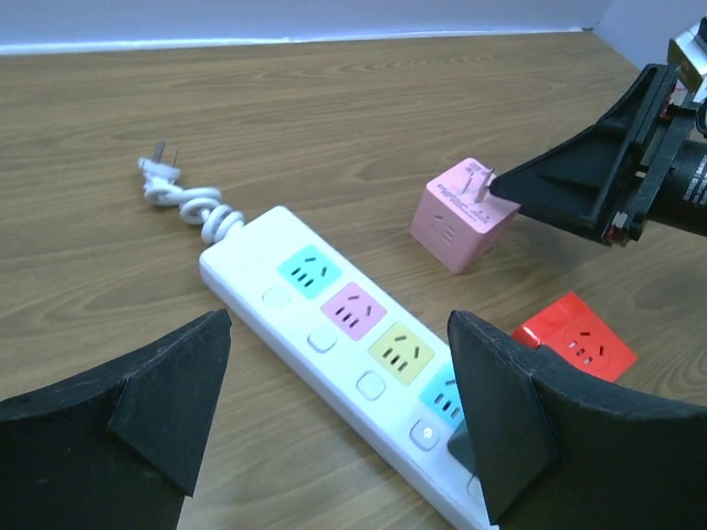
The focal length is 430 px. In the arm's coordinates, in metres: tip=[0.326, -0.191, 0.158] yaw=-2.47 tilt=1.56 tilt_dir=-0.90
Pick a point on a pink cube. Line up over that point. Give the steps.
Pink cube: at (460, 220)
Going straight down, the gripper lands at: (305, 445)
Error right in the picture ≈ 0.100 m
Error up in the picture ≈ 0.149 m
Picture right, in the arm's axes = (cos(yaw), sin(yaw)) = (cos(-2.47), sin(-2.47)) = (-0.783, -0.622)
Picture up, in the arm's axes = (-sin(yaw), cos(yaw)) = (0.622, -0.783)
Move = error right × picture right + error up × picture up = 0.100 × (-0.783, -0.622) + 0.149 × (0.622, -0.783) = (0.014, -0.179) m
Goal = tip + move = (0.326, -0.191) + (0.014, -0.179) = (0.340, -0.370) m
Distance to move = √(0.014² + (-0.179)²) = 0.180 m
Already lined up (within 0.02 m)? 0.180 ≥ 0.02, so no
